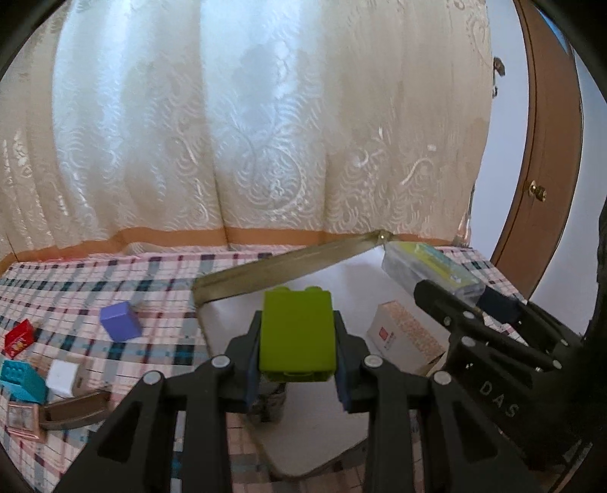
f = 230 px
Q: How far away from the viewer does the spot at [99, 295] sit? Reply in plain English.
A: Measured from the camera, the spot at [99, 295] is 23.4 centimeters away.
Q: Depth estimate for the spot at [338, 299], please. Reply in plain English.
A: From the lens, the spot at [338, 299] is about 27.1 centimeters away.
Q: camera to the spot at [389, 400] distance pls
Reply in plain English.
A: In camera coordinates, the spot at [389, 400] has a depth of 5.7 centimeters.
Q: Tell me the distance from the viewpoint to the spot at [494, 246]. Reply in plain English.
A: Seen from the camera, the spot at [494, 246] lies at a depth of 55.5 centimeters.
Q: Measure the straight-line distance from the spot at [494, 246] to the spot at [305, 174]. Reply in plain English.
A: Measured in 3D, the distance from the spot at [494, 246] to the spot at [305, 174] is 68.5 centimeters.
